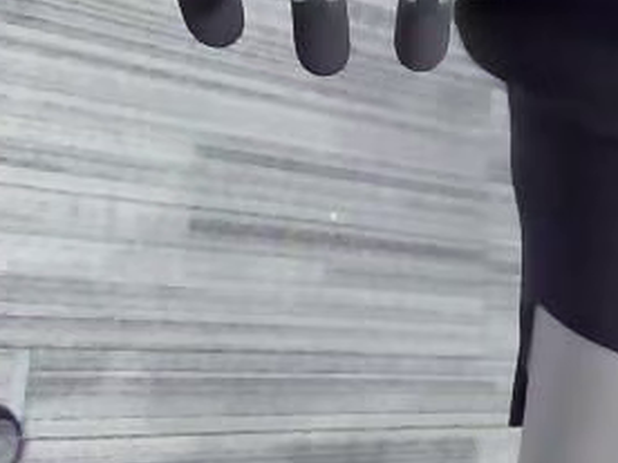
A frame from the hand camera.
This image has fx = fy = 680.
**Question:** Say the depth of the spot at (48, 74). Answer in cm.
**Answer:** around 63.3 centimetres

**Question:** i need the depth for the spot at (422, 39)
Answer in cm.
**Answer:** around 16.9 centimetres

**Question:** Estimate how far from the lens the spot at (124, 23) is. Answer in cm.
**Answer:** around 65.9 centimetres

**Question:** Estimate the distance between the camera and the spot at (200, 222). Answer in cm.
**Answer:** around 67.1 centimetres

**Question:** please estimate depth for the spot at (240, 307)
Answer in cm.
**Answer:** around 67.8 centimetres

